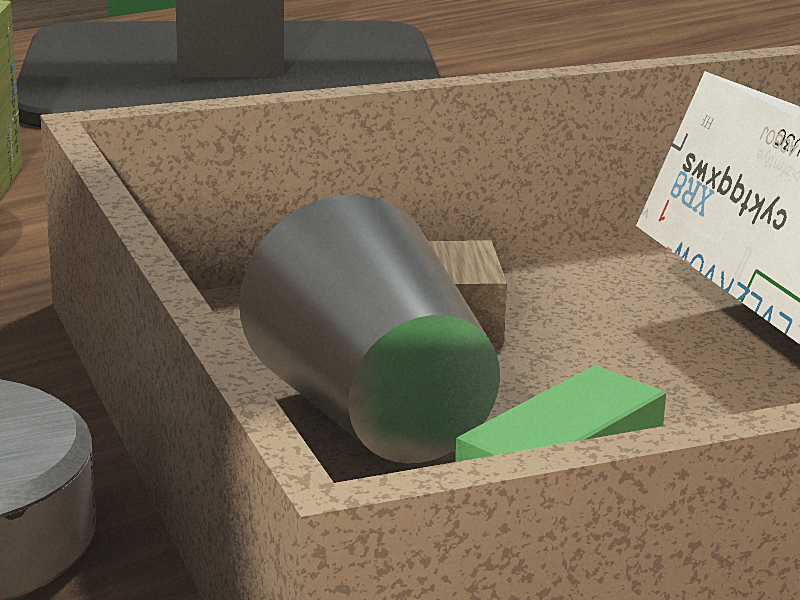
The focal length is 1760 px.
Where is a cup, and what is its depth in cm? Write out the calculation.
Pixel: (369, 327)
Opposite edges: (306, 397), (441, 262)
Size in pixels = √((441 - 306)² + (397 - 262)²) = 191 px
True size ≈ 6.0 cm
Depth = focal length × true size / size in pixels = 1760 × 6.0 / 191 = 55.3 cm
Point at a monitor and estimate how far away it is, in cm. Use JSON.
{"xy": [210, 58], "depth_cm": 90.8}
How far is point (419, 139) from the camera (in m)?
0.69
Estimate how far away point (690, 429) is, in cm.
42.4
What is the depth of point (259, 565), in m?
0.42
